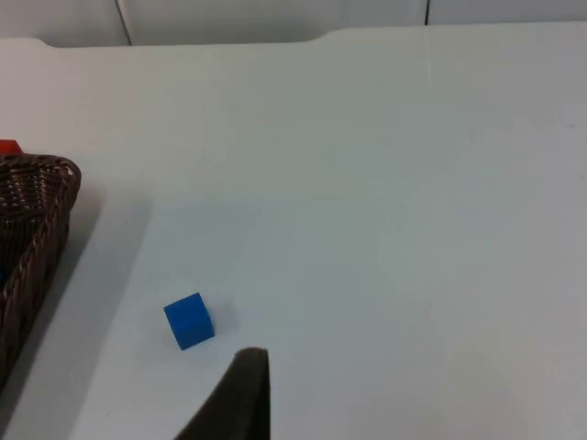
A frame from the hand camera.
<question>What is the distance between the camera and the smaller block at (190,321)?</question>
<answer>16.7 in</answer>
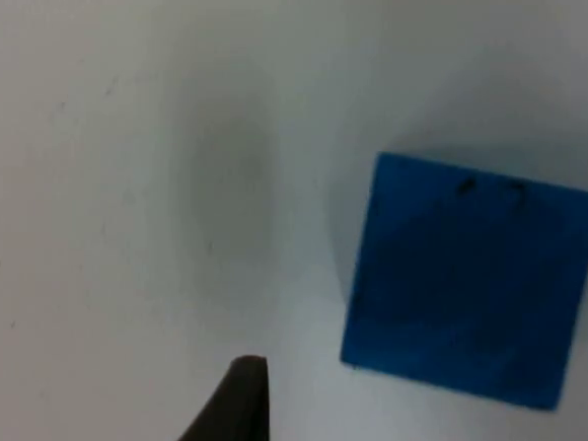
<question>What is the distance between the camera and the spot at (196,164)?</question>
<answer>7.3 in</answer>
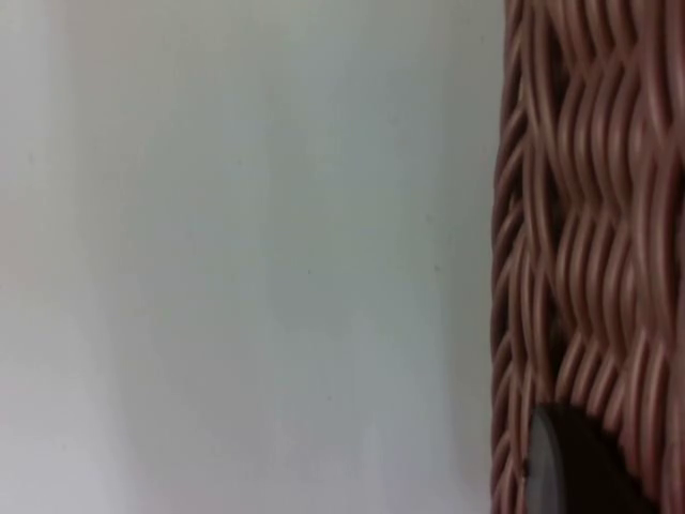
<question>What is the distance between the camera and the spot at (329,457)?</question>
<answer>10.3 in</answer>
